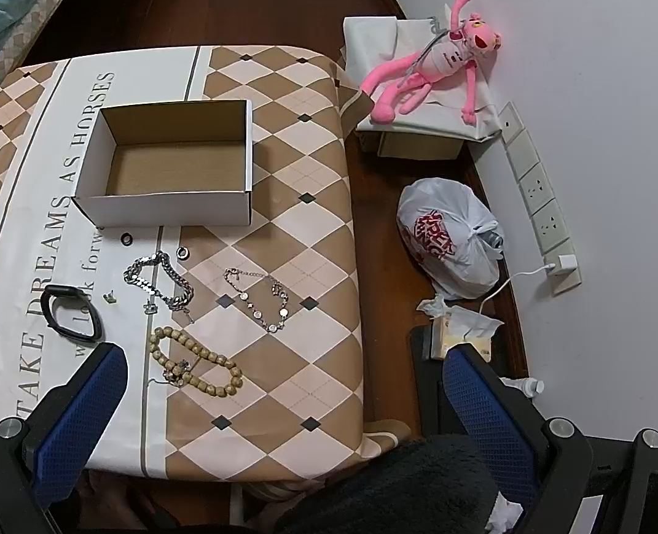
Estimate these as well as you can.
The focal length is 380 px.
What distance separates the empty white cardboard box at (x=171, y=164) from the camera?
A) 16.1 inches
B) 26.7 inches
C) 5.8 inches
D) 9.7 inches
A
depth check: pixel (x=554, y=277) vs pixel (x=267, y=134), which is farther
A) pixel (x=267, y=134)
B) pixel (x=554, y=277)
B
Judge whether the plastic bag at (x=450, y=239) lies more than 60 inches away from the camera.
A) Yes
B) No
B
